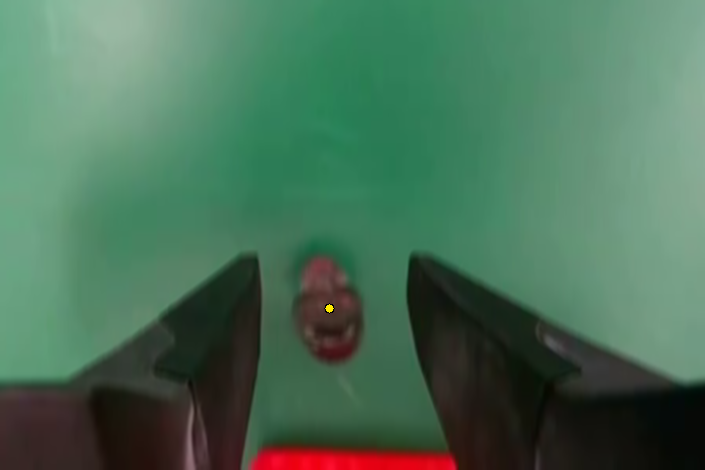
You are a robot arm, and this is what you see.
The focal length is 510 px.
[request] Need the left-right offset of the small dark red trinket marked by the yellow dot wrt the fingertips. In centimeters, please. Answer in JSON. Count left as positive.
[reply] {"left_cm": 0.1}
